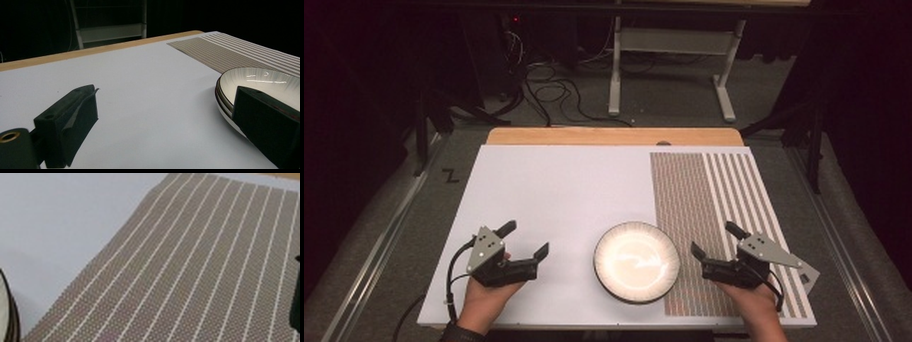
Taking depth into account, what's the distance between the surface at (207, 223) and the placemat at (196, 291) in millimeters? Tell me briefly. They're about 89 mm apart.
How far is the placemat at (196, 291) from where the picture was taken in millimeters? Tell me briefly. It's 267 mm away.
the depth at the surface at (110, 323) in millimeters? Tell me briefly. 237 mm or so.
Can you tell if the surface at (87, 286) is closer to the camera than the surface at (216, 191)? yes
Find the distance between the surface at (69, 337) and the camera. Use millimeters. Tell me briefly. About 225 mm.
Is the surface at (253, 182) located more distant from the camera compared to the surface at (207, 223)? yes
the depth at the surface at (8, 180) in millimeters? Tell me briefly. Close to 381 mm.
